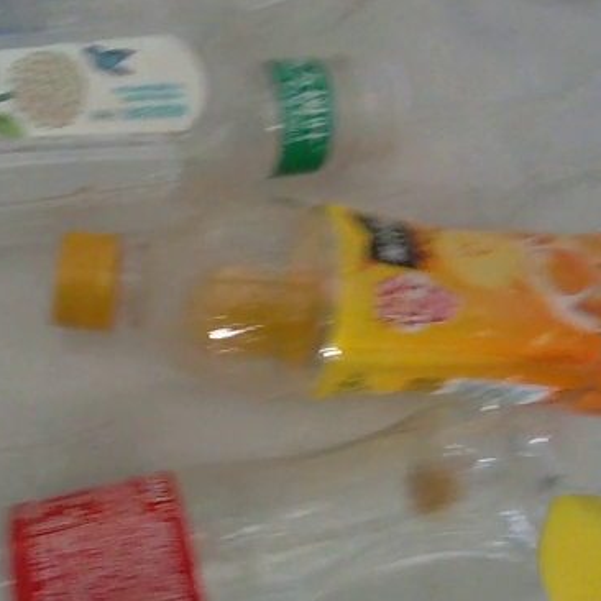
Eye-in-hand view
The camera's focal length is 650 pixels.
Which side of the image would the orange juice bottle move toward on its way to the green-and-white label near (56, 97), the left or the right? Left.
For the orange juice bottle to end up at the red label near (104, 573), does it shift right or left? Left.
Taking the loose-looking orange cap near (87, 279) as reference, does the orange juice bottle lie to the right or left of it in the picture? Right.
Which direction in the image, down or up, should the red label near (104, 573) be moved toward the loose-looking orange cap near (87, 279)? Up.
